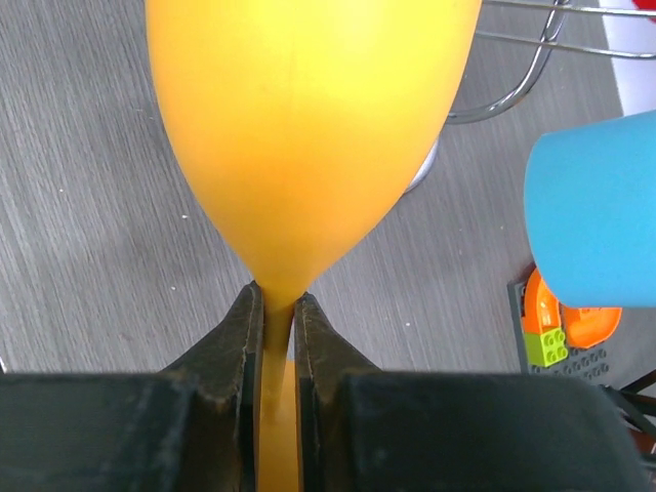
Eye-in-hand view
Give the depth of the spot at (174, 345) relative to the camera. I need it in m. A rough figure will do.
Approx. 0.29 m.
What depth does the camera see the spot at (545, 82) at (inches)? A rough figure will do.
Approx. 20 in.
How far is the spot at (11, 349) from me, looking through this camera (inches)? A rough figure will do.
Approx. 10 in.
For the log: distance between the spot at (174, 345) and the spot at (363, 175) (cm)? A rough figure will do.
Approx. 24 cm.
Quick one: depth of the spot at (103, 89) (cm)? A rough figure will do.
Approx. 28 cm.
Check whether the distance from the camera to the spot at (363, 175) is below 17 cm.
Yes.
